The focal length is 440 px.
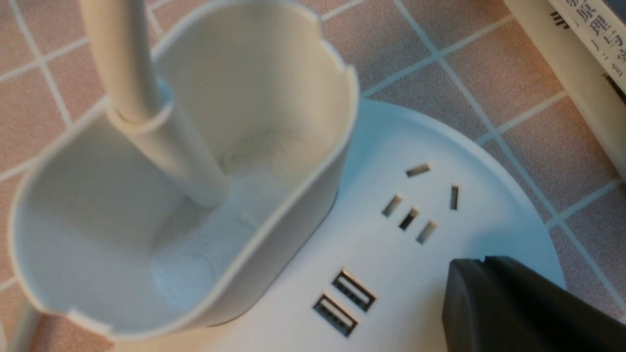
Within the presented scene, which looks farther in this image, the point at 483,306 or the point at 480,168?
the point at 480,168

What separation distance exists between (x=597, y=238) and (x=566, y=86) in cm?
5.7

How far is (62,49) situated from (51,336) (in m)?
0.105

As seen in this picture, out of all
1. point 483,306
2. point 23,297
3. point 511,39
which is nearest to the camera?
point 483,306

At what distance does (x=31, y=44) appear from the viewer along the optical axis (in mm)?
171

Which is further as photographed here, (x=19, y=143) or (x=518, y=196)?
(x=19, y=143)

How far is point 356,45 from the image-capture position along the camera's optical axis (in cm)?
17.2

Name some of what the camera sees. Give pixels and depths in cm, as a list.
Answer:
- USB ports (335, 316): 11.7 cm
- sockets (421, 206): 12.5 cm

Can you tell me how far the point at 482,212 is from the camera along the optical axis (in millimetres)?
125

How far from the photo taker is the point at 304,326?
116mm

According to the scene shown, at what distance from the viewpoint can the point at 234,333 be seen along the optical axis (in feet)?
0.377

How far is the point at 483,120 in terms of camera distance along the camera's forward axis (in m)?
0.164

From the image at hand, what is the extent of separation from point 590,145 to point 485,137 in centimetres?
3.8

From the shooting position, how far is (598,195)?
15.7 cm

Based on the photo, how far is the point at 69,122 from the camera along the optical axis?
0.533 ft

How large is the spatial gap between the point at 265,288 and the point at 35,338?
0.276ft

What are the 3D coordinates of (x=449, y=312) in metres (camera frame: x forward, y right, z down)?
(0.113, 0.034, 0.033)

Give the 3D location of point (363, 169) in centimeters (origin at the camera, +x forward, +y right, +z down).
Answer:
(12.8, 1.4, -0.3)
